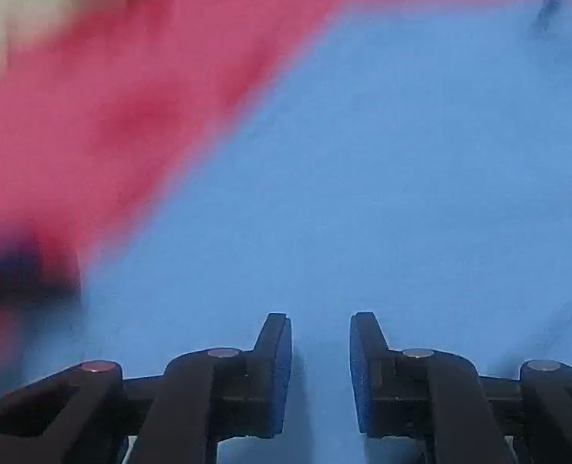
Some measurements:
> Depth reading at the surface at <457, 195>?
around 19.6 cm
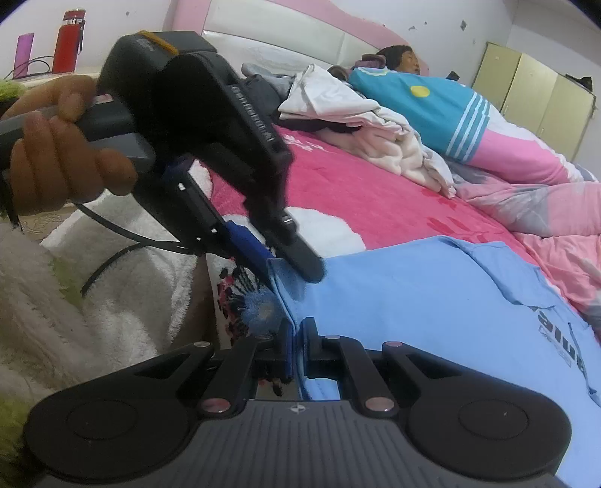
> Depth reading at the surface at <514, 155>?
around 57.3 cm
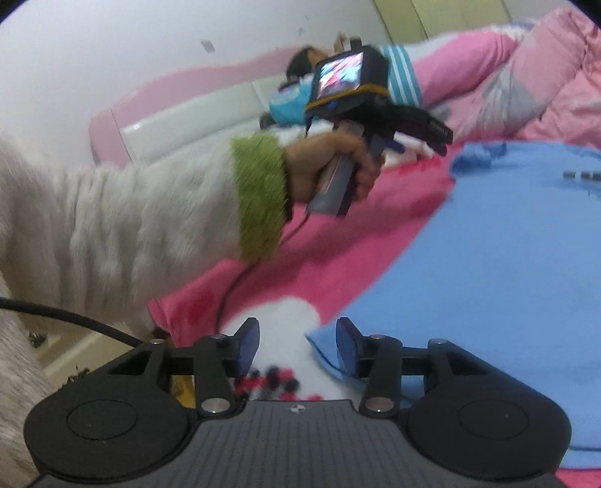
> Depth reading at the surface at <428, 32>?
around 142.4 cm
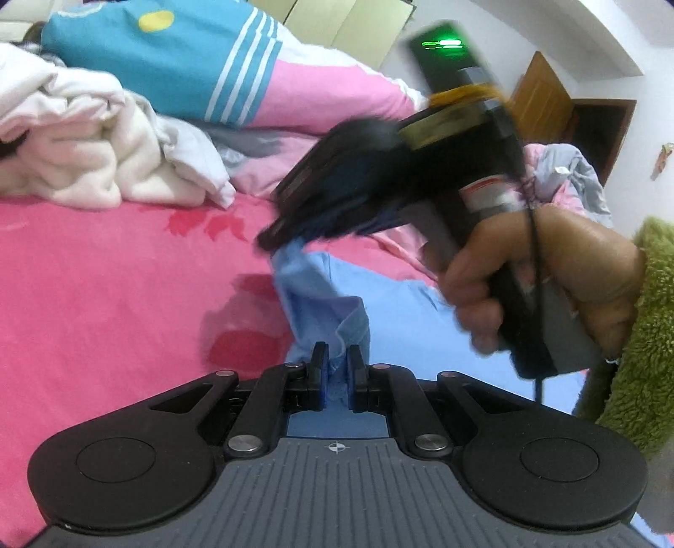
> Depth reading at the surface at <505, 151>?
around 13.0 cm
